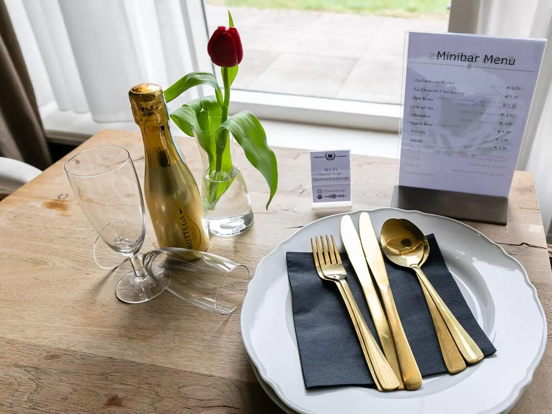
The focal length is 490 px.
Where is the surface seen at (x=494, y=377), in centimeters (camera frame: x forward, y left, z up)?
(51, -22, -17)

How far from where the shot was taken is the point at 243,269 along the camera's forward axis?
701mm

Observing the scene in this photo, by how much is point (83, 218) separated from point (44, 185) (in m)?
0.16

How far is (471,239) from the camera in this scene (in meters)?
0.69

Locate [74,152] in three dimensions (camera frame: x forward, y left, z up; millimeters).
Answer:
(1042, 432, 116)

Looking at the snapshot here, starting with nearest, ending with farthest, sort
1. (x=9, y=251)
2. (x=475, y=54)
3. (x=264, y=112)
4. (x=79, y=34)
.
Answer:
(x=475, y=54)
(x=9, y=251)
(x=79, y=34)
(x=264, y=112)

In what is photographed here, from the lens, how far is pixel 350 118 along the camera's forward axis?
1382mm

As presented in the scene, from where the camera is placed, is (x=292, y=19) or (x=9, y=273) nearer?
(x=9, y=273)

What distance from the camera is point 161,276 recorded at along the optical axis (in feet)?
2.10

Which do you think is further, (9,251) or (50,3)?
(50,3)

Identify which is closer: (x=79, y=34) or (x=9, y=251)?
(x=9, y=251)

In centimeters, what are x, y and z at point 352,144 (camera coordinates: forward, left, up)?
(133, -20, 17)

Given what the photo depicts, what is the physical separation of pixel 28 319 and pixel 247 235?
0.33m

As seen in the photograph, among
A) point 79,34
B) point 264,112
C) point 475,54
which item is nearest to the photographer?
point 475,54

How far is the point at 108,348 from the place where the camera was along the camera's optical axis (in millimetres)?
613

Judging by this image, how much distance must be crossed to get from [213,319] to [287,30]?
4.29ft

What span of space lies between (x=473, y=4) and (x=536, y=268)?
585 millimetres

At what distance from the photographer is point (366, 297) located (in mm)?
605

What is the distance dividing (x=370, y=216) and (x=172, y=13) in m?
0.78

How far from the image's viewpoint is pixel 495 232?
0.74 metres

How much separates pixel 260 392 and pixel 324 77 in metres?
1.23

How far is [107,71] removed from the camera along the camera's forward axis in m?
1.28

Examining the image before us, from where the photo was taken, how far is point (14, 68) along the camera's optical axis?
4.35ft
